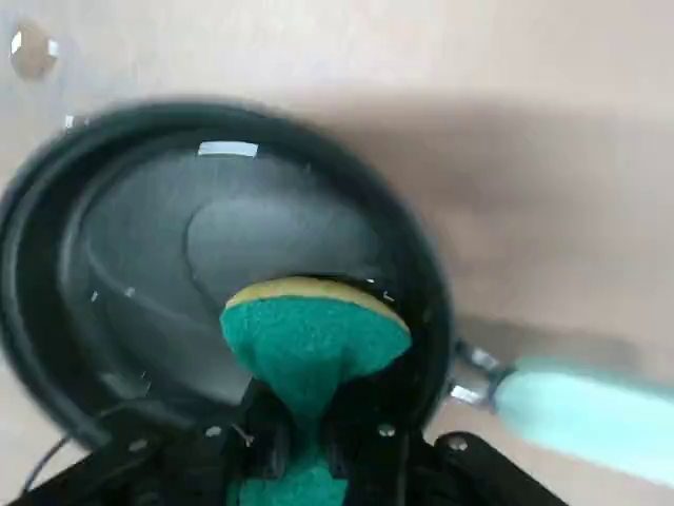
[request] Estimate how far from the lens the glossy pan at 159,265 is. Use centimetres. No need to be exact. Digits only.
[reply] 16
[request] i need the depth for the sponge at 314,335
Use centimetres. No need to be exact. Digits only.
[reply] 13
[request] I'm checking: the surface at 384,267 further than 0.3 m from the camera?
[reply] No
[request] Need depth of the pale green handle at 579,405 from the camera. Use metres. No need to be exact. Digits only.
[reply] 0.12
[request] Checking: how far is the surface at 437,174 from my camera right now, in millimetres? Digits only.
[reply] 141
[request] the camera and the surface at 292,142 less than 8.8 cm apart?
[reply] No
